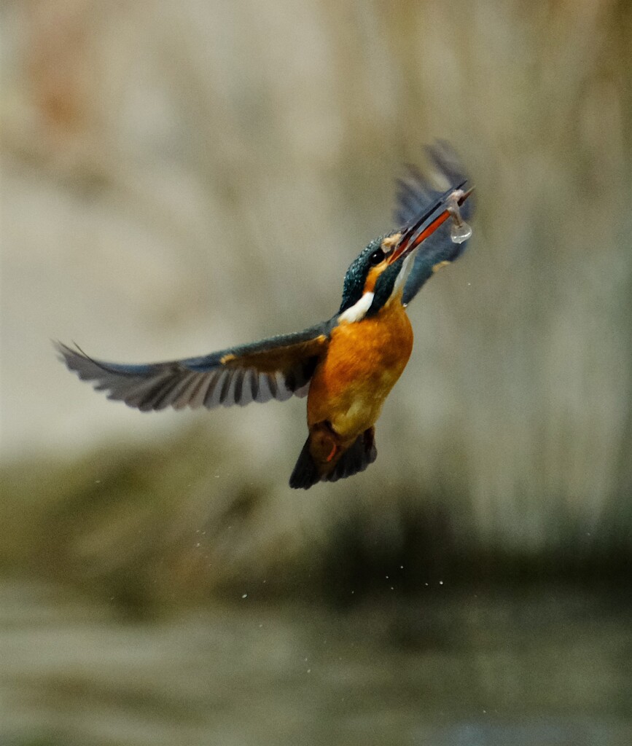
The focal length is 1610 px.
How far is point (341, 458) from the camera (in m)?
0.712
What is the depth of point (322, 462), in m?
0.706
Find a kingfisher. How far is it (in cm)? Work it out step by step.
Location: (329, 345)
Edge pixels: (141, 411), (470, 232)
Apparent size = √((470 - 141)² + (411 - 232)²) = 375 px
Physical size ≈ 15.5 cm
Distance = focal length · physical size / apparent size = 1610 · 15.5 / 375 = 66.5 cm
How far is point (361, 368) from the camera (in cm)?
66.1
